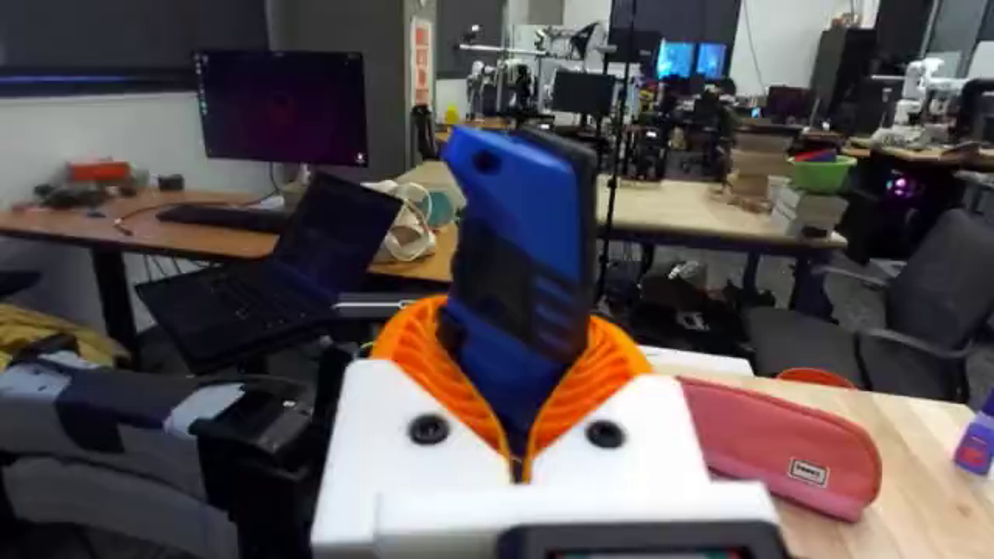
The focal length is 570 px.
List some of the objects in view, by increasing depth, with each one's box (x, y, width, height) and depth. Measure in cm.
- pink pencil case: [680, 377, 202, 145]; 60.0 cm
- black laptop: [137, 174, 265, 197]; 87.5 cm
- black keyboard: [202, 273, 118, 56]; 91.4 cm
- black office chair: [744, 210, 250, 192]; 162.7 cm
- black keyboard: [157, 205, 133, 29]; 164.7 cm
- black computer monitor: [194, 51, 174, 115]; 177.8 cm
- green plastic bowl: [789, 155, 68, 39]; 202.4 cm
- cardboard box: [732, 149, 62, 30]; 234.4 cm
- cardboard box: [736, 134, 56, 21]; 236.9 cm
- cardboard box: [728, 172, 39, 25]; 239.3 cm
- black office chair: [412, 104, 28, 56]; 308.4 cm
- black computer monitor: [551, 70, 64, 46]; 464.1 cm
- black computer monitor: [763, 85, 51, 39]; 579.8 cm
- black computer monitor: [696, 43, 31, 38]; 630.1 cm
- black computer monitor: [655, 39, 39, 40]; 634.0 cm

